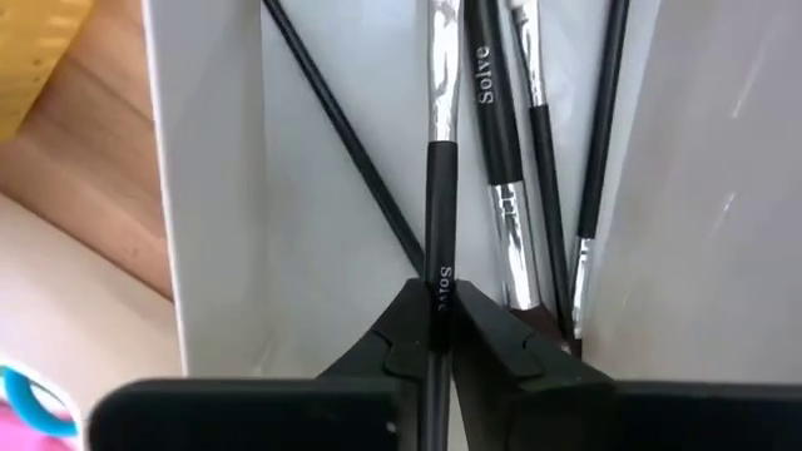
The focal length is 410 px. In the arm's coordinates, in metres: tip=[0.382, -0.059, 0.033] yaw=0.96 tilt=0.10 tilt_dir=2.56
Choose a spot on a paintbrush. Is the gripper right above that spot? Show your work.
Paintbrush: pixel (437, 188)
Where the gripper would land: (431, 253)
Gap right in the picture ≈ -0.002 m
Gap up in the picture ≈ 0.029 m
Picture right, in the arm's axes = (cos(yaw), sin(yaw)) = (cos(0.96), sin(0.96)) = (0.574, 0.819)
Picture up, in the arm's axes = (-sin(yaw), cos(yaw)) = (-0.819, 0.574)
Move = gap right × picture right + gap up × picture up = -0.002 × (0.574, 0.819) + 0.029 × (-0.819, 0.574) = (-0.025, 0.015) m
New position = tip + move = (0.382, -0.059) + (-0.025, 0.015) = (0.357, -0.044) m
Distance to move = √((-0.025)² + 0.015²) = 0.029 m
Lined up (within 0.02 m)? 0.029 ≥ 0.02, so no
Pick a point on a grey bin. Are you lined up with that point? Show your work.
Grey bin: pixel (213, 188)
Where the gripper would land: (431, 253)
Gap right in the picture ≈ -0.060 m
Gap up in the picture ≈ 0.028 m
Picture right, in the arm's axes = (cos(yaw), sin(yaw)) = (cos(0.96), sin(0.96)) = (0.574, 0.819)
Picture up, in the arm's axes = (-sin(yaw), cos(yaw)) = (-0.819, 0.574)
Move = gap right × picture right + gap up × picture up = -0.060 × (0.574, 0.819) + 0.028 × (-0.819, 0.574) = (-0.057, -0.033) m
New position = tip + move = (0.382, -0.059) + (-0.057, -0.033) = (0.325, -0.092) m
Distance to move = √((-0.057)² + (-0.033)²) = 0.066 m
Lined up (within 0.02 m)? 0.066 ≥ 0.02, so no
